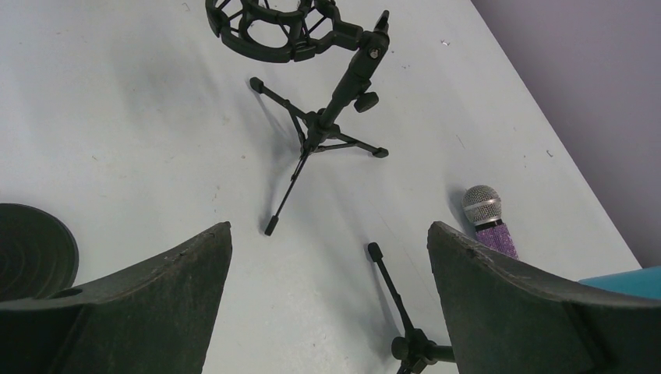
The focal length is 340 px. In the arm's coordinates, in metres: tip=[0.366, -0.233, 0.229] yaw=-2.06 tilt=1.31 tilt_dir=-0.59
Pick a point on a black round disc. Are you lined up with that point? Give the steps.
Black round disc: pixel (31, 249)
Going straight down, the gripper lands at: (254, 290)
Offset right in the picture: about -0.188 m
Offset up in the picture: about 0.022 m
Picture right, in the arm's axes = (cos(yaw), sin(yaw)) = (cos(-2.06), sin(-2.06)) = (-0.470, -0.883)
Picture up, in the arm's axes = (-sin(yaw), cos(yaw)) = (0.883, -0.470)
Move = offset right * picture right + offset up * picture up = -0.188 * (-0.470, -0.883) + 0.022 * (0.883, -0.470) = (0.108, 0.156) m
Goal = tip + move = (0.366, -0.233) + (0.108, 0.156) = (0.474, -0.077) m
Length of the move = sqrt(0.108^2 + 0.156^2) = 0.190 m
Lined up (within 0.02 m)? 0.190 >= 0.02, so no
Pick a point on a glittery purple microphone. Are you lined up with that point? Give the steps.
Glittery purple microphone: pixel (489, 220)
Going straight down, the gripper lands at: (254, 290)
Offset right in the picture: about 0.292 m
Offset up in the picture: about 0.096 m
Picture right, in the arm's axes = (cos(yaw), sin(yaw)) = (cos(-2.06), sin(-2.06)) = (-0.470, -0.883)
Picture up, in the arm's axes = (-sin(yaw), cos(yaw)) = (0.883, -0.470)
Move = offset right * picture right + offset up * picture up = 0.292 * (-0.470, -0.883) + 0.096 * (0.883, -0.470) = (-0.052, -0.303) m
Goal = tip + move = (0.366, -0.233) + (-0.052, -0.303) = (0.314, -0.536) m
Length of the move = sqrt((-0.052)^2 + (-0.303)^2) = 0.307 m
Lined up (within 0.02 m)? 0.307 >= 0.02, so no
